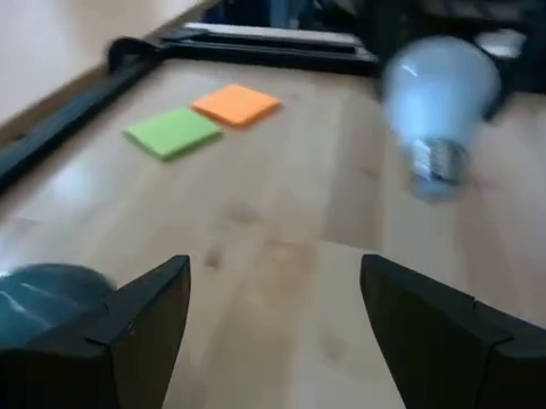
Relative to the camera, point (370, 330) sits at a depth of 22.5 centimetres.
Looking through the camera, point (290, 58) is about 52.2 centimetres away.
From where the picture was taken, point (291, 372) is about 20.4 centimetres away.
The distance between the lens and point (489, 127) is 42.1 centimetres.
